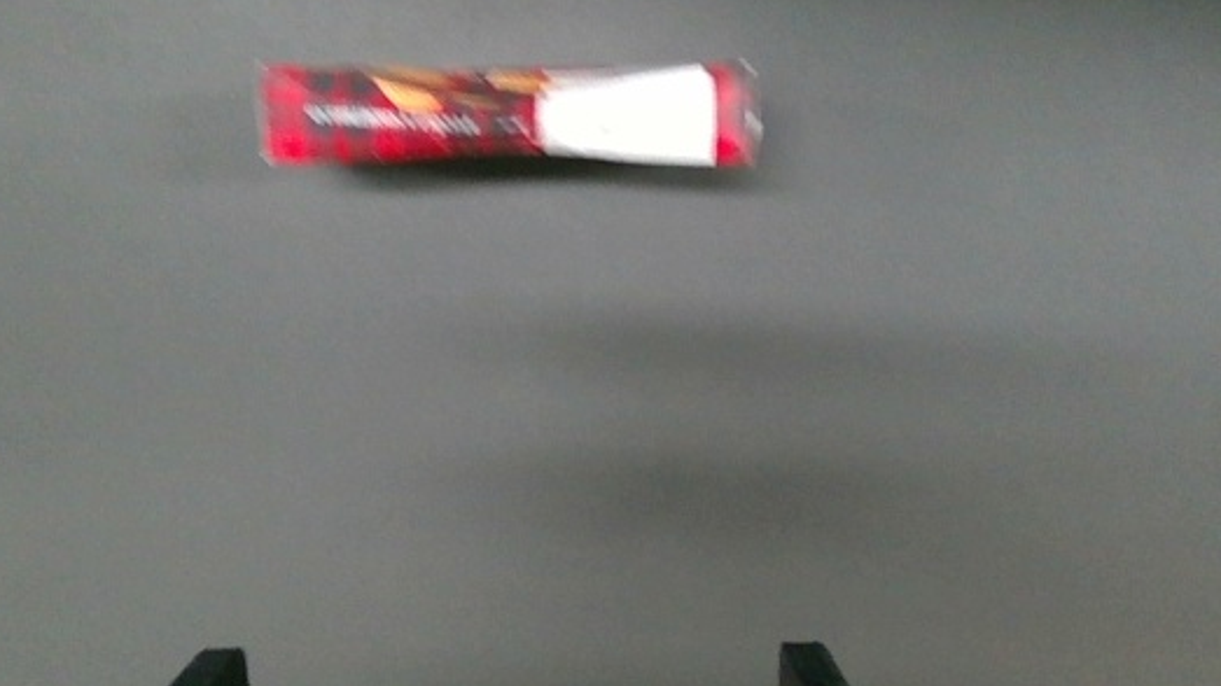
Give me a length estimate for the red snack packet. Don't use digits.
Eight inches
